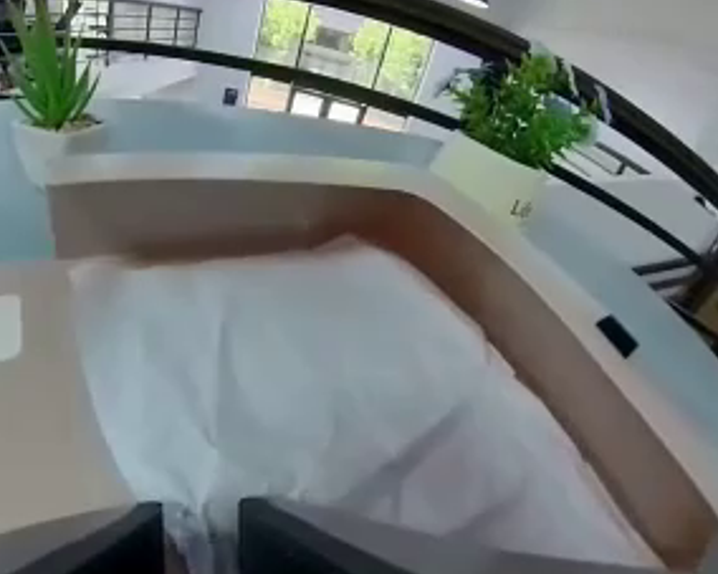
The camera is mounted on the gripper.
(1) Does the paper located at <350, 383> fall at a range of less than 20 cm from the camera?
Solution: Yes
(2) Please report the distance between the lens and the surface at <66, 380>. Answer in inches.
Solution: Approximately 4.2 in
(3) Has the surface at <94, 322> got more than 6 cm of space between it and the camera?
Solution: Yes
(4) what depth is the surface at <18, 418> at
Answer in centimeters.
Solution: Approximately 8.7 cm
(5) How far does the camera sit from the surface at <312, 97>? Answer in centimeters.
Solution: Approximately 742.5 cm
